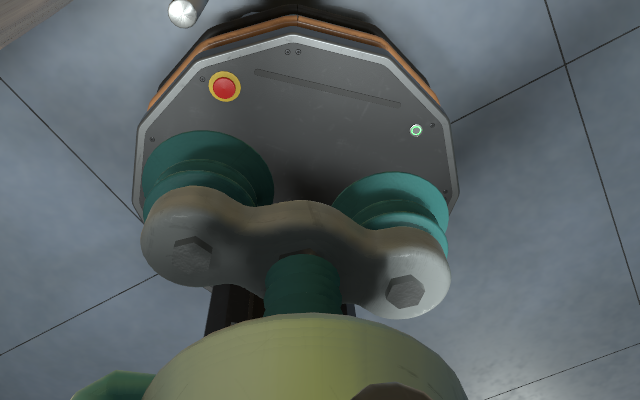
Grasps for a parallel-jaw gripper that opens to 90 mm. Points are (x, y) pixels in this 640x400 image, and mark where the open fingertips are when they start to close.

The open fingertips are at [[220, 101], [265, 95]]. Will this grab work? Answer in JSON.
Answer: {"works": false, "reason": "slips"}

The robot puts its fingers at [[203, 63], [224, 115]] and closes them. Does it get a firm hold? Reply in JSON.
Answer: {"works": false, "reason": "slips"}

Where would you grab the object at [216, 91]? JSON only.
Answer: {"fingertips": [[205, 80], [243, 93]]}

